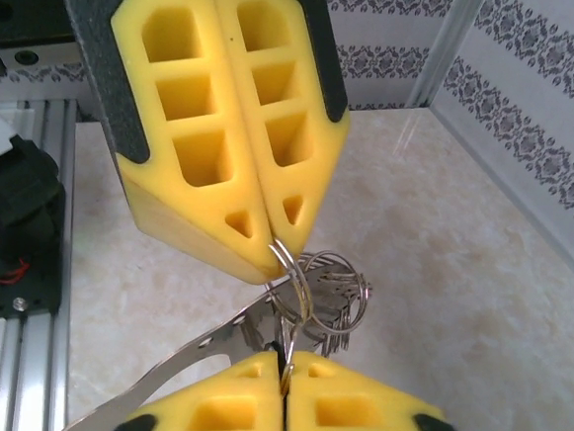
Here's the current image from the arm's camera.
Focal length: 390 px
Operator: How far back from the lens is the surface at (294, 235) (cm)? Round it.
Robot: 8 centimeters
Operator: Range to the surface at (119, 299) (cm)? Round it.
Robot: 45 centimeters
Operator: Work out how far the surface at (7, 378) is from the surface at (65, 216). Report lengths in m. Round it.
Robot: 0.21 meters
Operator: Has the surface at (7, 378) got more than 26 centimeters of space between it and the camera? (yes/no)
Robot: Yes
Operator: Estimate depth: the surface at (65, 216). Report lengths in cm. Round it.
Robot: 51 centimeters
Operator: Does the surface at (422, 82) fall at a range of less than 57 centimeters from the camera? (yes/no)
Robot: No
